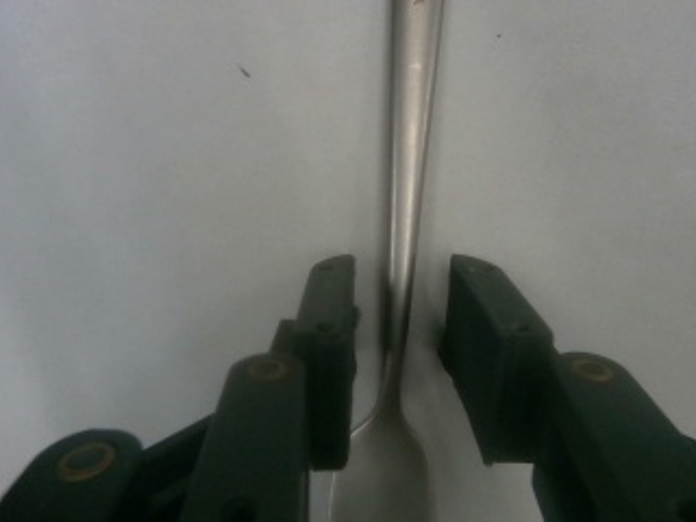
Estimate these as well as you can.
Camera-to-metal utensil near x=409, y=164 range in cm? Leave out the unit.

11

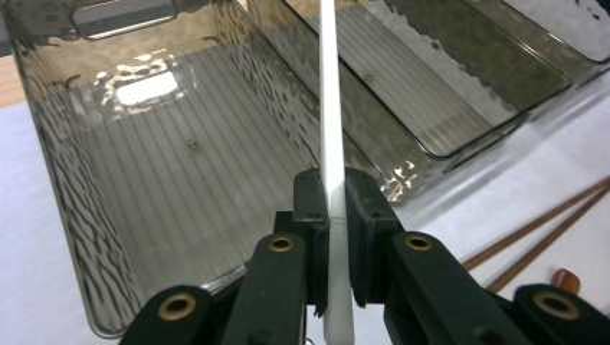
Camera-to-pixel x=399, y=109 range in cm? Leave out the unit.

30

